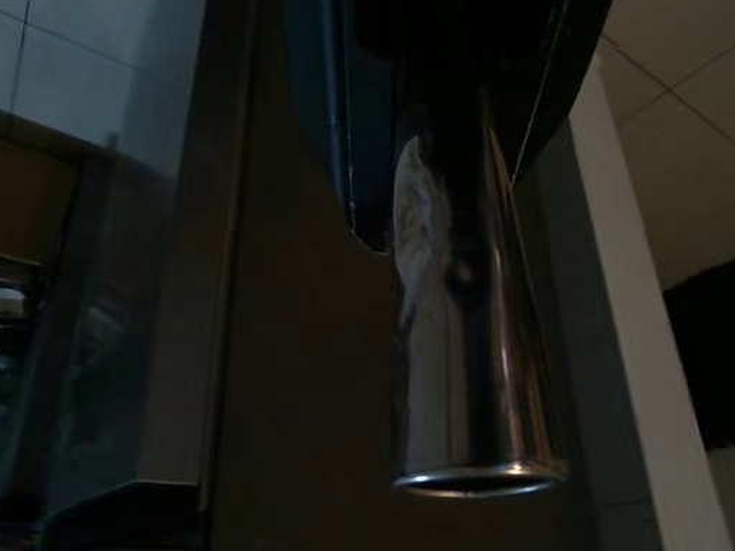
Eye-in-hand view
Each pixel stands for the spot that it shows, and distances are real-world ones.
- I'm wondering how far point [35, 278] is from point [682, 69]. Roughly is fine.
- Looks like 124cm.
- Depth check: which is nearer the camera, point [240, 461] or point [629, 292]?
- Point [240, 461].
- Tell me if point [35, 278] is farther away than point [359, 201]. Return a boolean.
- true
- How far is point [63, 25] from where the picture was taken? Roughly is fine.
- Roughly 92cm from the viewpoint.
